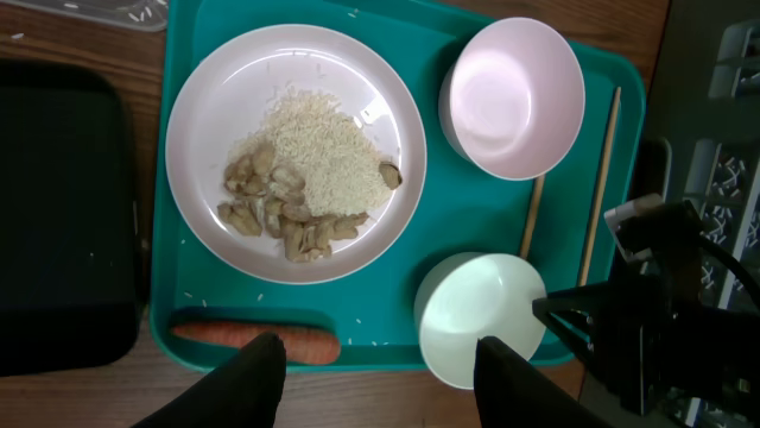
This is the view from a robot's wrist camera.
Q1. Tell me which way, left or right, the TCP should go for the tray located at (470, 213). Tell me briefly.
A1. That's right.

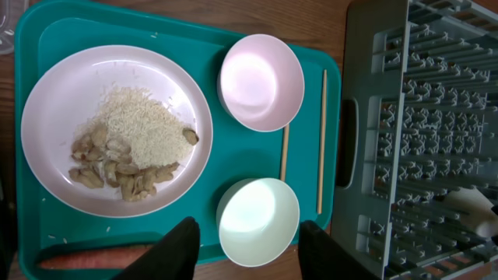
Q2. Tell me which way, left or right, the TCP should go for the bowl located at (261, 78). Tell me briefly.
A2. That's right.

